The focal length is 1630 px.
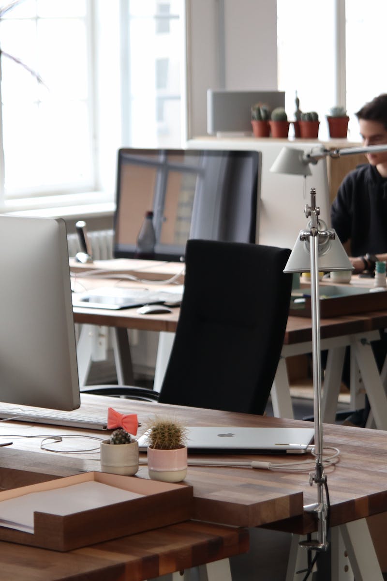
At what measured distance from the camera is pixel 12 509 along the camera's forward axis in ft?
8.03

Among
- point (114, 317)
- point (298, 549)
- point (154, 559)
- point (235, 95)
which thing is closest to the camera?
point (154, 559)

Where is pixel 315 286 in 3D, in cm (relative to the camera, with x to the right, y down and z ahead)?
(20, -1, 262)

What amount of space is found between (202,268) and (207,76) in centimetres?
489

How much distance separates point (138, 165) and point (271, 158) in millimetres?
508

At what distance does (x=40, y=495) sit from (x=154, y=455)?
202 millimetres

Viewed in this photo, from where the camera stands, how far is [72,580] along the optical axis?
6.82ft

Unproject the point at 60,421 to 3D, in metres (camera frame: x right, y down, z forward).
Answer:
(-0.28, 0.27, 3.37)

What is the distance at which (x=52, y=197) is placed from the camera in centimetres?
879

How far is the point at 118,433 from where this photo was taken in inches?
107

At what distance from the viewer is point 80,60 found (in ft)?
29.6

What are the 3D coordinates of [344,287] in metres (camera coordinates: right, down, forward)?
(0.53, -0.01, 5.70)

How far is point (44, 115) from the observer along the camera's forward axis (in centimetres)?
877

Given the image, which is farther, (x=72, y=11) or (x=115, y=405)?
(x=72, y=11)

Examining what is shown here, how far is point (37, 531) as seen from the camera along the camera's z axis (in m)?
2.28

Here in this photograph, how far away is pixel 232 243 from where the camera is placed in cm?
422

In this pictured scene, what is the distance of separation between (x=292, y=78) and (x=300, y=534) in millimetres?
8069

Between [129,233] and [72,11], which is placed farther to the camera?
[72,11]

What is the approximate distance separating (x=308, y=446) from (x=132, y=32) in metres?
6.35

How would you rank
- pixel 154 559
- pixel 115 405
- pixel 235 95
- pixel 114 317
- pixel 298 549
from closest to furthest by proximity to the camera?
pixel 154 559 < pixel 298 549 < pixel 115 405 < pixel 114 317 < pixel 235 95

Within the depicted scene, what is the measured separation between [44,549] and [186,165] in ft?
12.4

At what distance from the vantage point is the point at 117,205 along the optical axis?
6.32 meters

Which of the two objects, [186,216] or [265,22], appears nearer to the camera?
[186,216]
